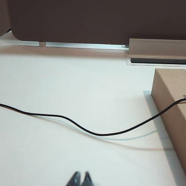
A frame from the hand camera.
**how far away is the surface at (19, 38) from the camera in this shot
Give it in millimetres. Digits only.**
768

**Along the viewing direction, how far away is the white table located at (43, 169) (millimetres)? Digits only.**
289

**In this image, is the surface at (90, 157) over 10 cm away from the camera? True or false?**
True.

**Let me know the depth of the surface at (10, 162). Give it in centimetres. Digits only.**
29.9

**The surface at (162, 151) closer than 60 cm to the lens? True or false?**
True.

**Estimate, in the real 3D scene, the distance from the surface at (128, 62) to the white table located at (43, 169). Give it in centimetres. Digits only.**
46.3

